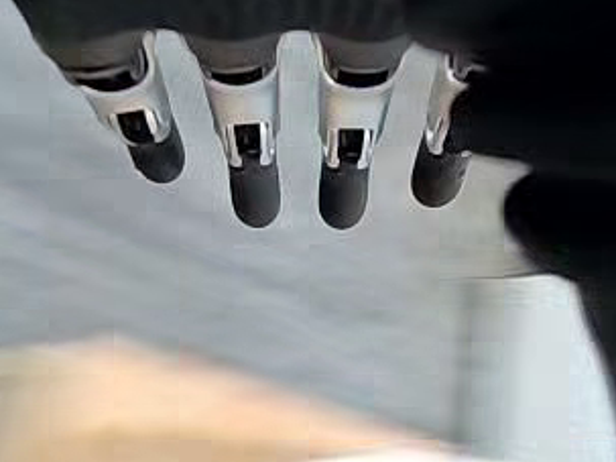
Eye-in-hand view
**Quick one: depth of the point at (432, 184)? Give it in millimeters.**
The point at (432, 184) sits about 178 millimetres away.

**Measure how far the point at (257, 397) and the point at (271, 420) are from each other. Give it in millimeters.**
My estimate is 19 millimetres.

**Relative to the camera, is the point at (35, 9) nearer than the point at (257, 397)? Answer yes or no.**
yes

